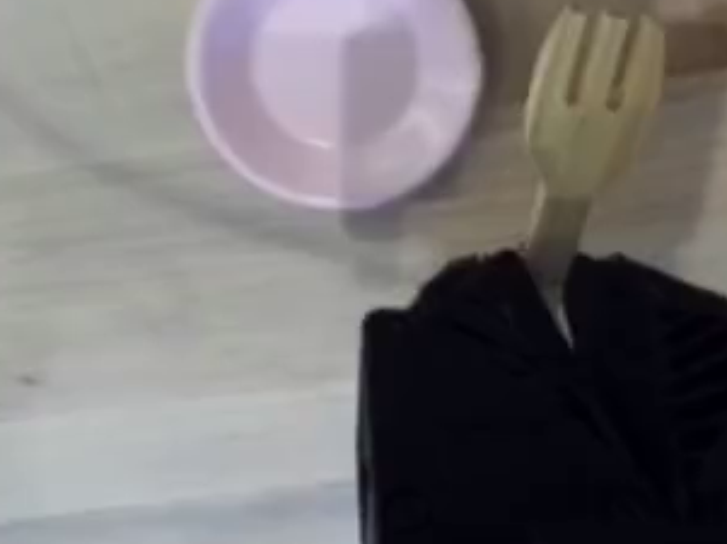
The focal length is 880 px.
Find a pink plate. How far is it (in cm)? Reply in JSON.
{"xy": [334, 66], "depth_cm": 24.2}
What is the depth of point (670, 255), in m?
0.28
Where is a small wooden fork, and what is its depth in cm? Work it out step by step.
Position in the image: (595, 88)
Edge pixels: (525, 125), (621, 166)
Span in the image = sqrt((621 - 525)^2 + (166 - 125)^2) = 104 px
True span: about 2.3 cm
Distance = focal length * true span / span in the image = 880 * 2.3 / 104 = 19.5 cm
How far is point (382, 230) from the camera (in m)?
0.27
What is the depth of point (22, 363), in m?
0.30
